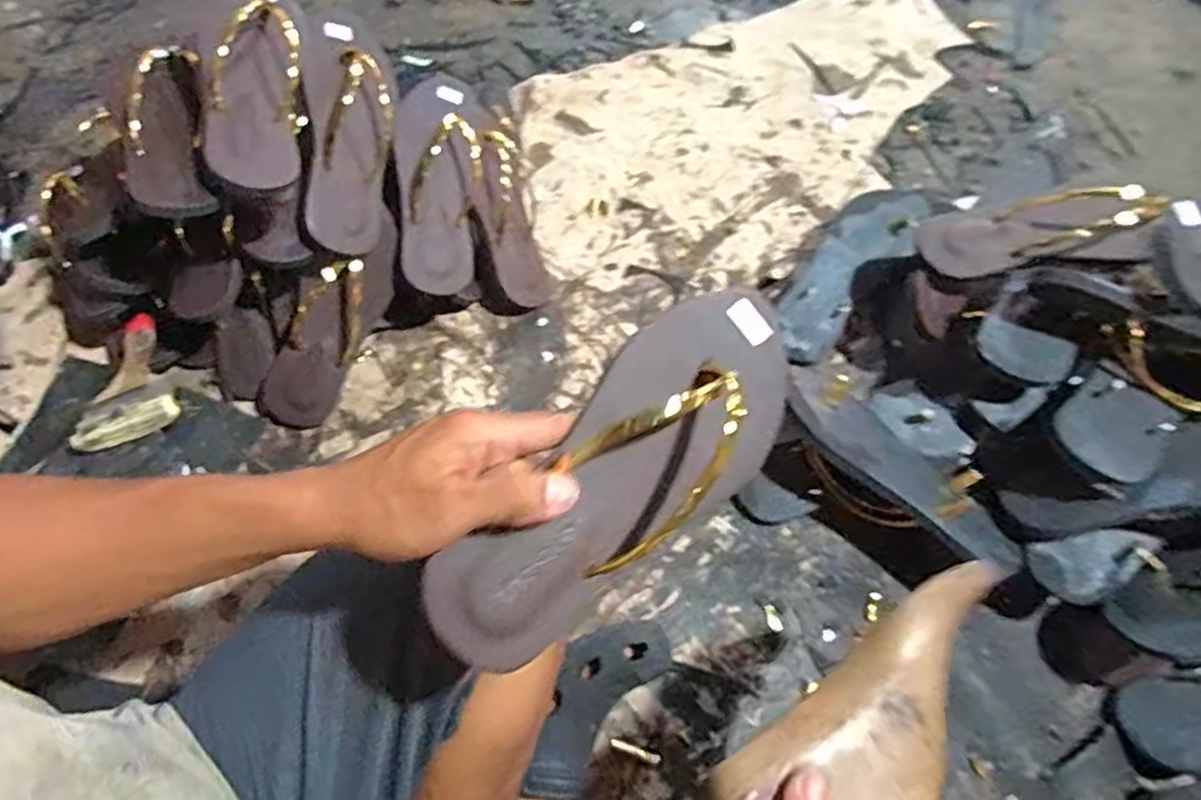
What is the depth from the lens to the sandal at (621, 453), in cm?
35.8
